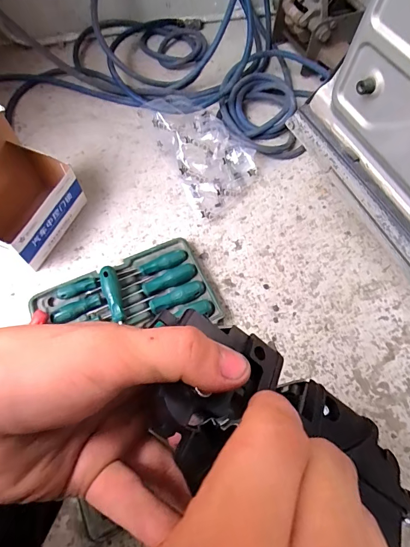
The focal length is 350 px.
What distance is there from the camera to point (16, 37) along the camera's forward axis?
81.5cm

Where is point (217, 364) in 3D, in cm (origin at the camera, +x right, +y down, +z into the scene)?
(0.5, 3.5, 13.9)

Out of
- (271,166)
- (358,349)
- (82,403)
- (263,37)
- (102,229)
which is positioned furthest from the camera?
(263,37)

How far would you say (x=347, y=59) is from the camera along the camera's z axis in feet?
1.155

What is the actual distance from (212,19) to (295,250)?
0.799m

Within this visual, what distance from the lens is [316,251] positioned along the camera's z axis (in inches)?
27.03

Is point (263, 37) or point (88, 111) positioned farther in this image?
point (263, 37)

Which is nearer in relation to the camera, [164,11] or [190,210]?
[190,210]

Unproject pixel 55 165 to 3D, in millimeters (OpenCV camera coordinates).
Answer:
(-265, -194, 610)

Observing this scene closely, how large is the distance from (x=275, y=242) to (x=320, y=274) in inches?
4.12

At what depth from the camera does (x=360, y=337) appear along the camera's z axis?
0.616 m

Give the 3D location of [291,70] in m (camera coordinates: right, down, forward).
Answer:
(0.235, -0.550, 0.908)

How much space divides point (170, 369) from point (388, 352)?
0.582 meters

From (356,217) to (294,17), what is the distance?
533 millimetres

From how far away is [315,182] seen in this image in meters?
0.759

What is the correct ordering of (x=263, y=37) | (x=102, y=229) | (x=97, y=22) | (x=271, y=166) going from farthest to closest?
1. (x=263, y=37)
2. (x=97, y=22)
3. (x=271, y=166)
4. (x=102, y=229)

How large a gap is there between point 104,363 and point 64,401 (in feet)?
0.059

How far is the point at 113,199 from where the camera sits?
0.714 meters

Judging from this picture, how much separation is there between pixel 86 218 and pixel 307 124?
1.515 feet

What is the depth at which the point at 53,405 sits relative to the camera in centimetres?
12.5

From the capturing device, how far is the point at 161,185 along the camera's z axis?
29.15 inches

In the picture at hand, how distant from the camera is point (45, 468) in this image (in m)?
0.145

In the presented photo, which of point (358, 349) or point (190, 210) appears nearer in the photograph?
point (358, 349)
